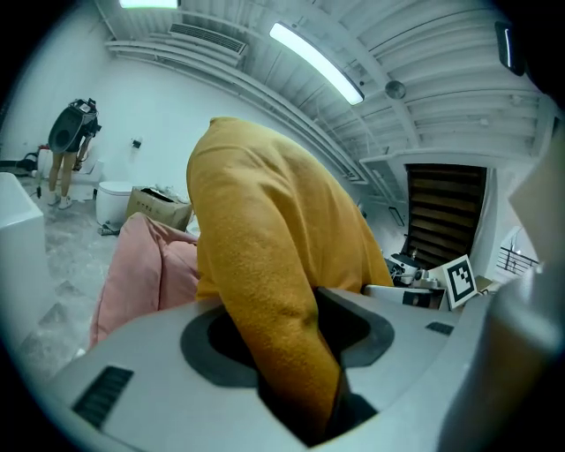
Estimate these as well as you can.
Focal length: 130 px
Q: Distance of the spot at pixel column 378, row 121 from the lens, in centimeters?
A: about 138.5 cm
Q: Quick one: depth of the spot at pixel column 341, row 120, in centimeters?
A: about 173.3 cm
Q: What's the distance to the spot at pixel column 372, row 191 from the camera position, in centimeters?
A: about 318.7 cm
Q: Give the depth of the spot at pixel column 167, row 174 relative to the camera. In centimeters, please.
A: about 149.2 cm
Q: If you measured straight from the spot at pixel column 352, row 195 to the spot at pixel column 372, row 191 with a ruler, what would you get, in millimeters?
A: about 763 mm
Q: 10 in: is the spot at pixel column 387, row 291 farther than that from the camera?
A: no
